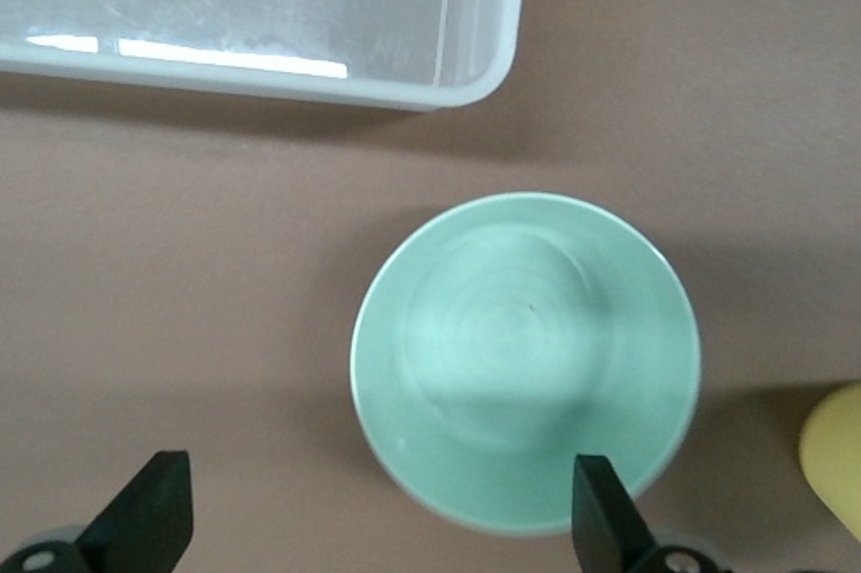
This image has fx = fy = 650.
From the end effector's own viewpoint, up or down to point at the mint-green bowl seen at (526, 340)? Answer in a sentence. Per the wrist feed, pointing the jaws at the mint-green bowl needs a move up.
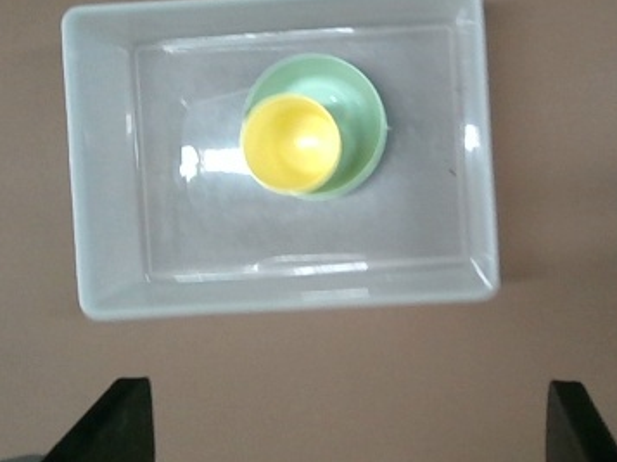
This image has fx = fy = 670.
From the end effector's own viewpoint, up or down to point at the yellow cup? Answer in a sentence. Per the wrist feed, pointing the jaws at the yellow cup needs a move up.
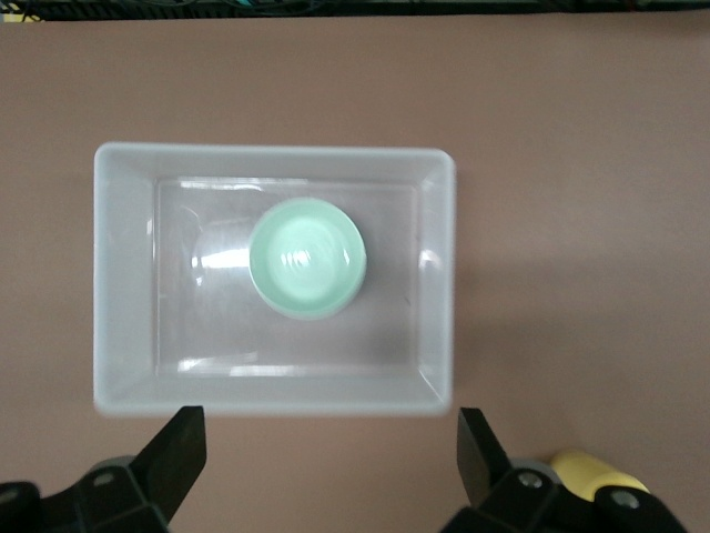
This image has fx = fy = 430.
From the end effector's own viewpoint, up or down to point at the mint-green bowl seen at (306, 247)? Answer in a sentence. Per the wrist feed, pointing the jaws at the mint-green bowl needs a move up.
